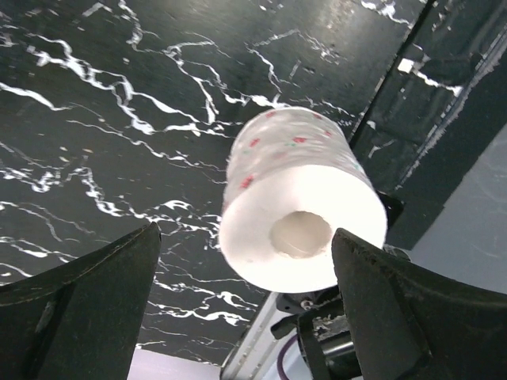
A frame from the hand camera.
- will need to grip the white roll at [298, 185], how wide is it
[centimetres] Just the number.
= 10.4
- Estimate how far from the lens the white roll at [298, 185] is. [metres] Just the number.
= 0.181
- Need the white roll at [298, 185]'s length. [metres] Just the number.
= 0.150
